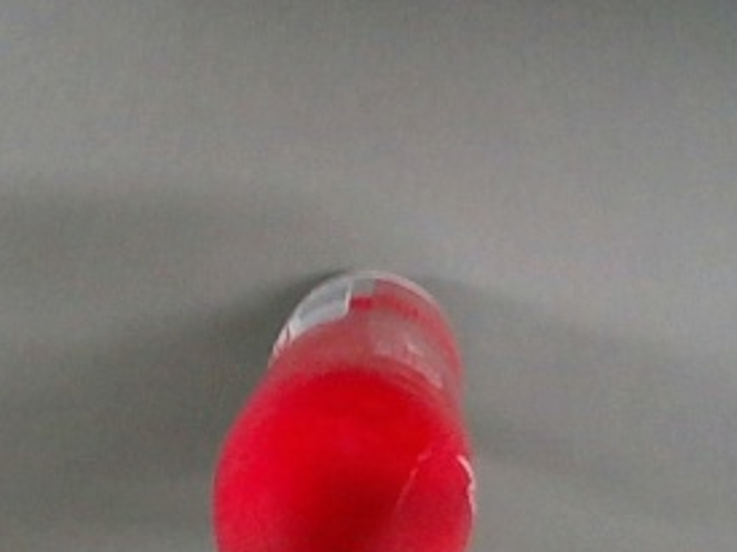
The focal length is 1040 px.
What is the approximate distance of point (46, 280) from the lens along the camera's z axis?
323 millimetres

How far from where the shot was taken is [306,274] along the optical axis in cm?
32.0

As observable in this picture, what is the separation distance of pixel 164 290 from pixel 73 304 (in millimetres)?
29

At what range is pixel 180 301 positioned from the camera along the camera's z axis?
12.73 inches

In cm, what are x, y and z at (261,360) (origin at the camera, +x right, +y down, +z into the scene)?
(-3.4, 2.7, 32.6)

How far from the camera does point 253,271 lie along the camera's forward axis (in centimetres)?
32.1

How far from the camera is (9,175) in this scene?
1.043 ft

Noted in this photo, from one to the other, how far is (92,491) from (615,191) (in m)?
0.192

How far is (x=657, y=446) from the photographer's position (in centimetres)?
32.7

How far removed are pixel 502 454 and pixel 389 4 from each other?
0.470 feet

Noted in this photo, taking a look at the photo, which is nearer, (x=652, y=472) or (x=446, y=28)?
(x=446, y=28)

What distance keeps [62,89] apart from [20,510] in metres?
0.138

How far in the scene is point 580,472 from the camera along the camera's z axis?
329 mm

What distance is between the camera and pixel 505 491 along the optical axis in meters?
0.331

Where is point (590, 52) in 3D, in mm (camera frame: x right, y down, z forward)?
(65, -66, 307)

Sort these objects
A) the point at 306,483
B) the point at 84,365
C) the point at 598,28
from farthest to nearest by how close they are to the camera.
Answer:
the point at 84,365, the point at 598,28, the point at 306,483

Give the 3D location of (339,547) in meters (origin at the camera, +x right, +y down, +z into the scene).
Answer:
(-0.004, 0.042, 0.156)

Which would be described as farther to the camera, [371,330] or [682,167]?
[682,167]

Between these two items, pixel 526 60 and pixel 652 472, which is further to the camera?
pixel 652 472

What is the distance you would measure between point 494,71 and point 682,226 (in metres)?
0.074

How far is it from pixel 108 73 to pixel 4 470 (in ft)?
0.437

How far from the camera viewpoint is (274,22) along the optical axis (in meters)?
0.307

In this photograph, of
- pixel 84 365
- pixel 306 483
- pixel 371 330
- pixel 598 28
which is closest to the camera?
pixel 306 483
